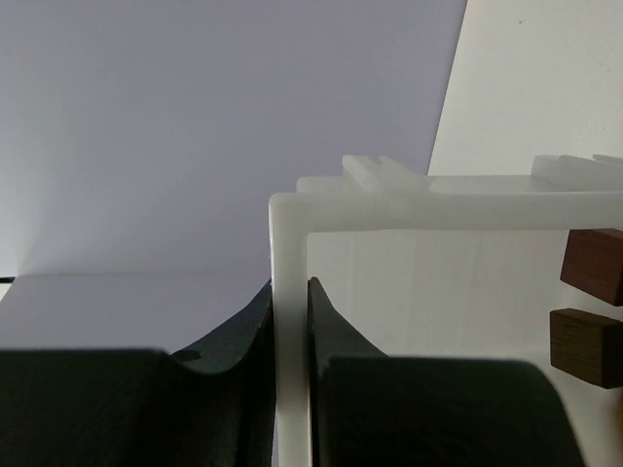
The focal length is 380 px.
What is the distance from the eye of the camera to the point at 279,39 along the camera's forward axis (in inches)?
18.64

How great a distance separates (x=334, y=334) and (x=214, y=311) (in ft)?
2.345

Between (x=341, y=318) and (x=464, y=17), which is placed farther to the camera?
(x=464, y=17)

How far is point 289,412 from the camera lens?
11.6 cm

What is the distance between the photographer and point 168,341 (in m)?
0.721

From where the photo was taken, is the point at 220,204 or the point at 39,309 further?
the point at 39,309

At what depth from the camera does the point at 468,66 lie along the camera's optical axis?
43.5cm

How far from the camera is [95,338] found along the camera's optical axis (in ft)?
2.412

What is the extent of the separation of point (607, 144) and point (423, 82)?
33.2 centimetres

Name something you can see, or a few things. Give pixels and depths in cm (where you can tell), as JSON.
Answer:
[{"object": "white tray", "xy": [289, 292], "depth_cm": 11.2}, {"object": "wood block tower", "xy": [593, 266]}]

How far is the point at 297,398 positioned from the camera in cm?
11.6

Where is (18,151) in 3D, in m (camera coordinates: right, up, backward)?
(-0.460, 0.134, -0.595)

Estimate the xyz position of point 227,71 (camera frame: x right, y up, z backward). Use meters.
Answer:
(-0.111, 0.220, -0.506)

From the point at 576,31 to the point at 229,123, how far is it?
43.6 cm

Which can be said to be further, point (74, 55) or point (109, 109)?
point (109, 109)

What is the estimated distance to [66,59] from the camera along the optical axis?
0.493 metres

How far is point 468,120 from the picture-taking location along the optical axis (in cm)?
43.7

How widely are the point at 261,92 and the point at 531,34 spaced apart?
33.8 centimetres
